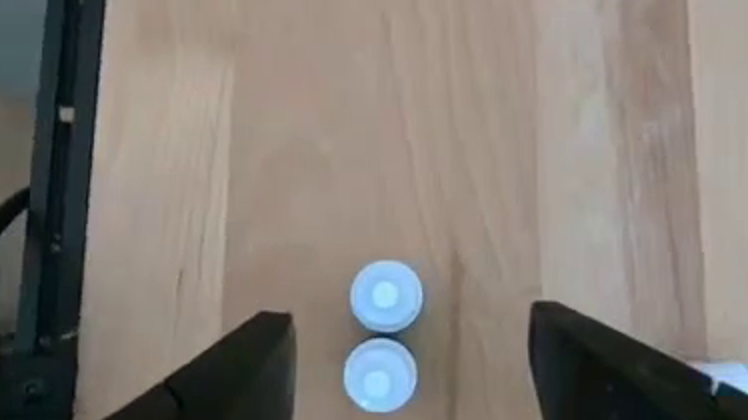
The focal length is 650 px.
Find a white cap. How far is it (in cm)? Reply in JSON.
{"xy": [387, 299], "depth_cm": 14.8}
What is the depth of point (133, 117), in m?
0.199
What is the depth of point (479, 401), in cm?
18.1
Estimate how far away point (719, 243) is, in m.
0.183
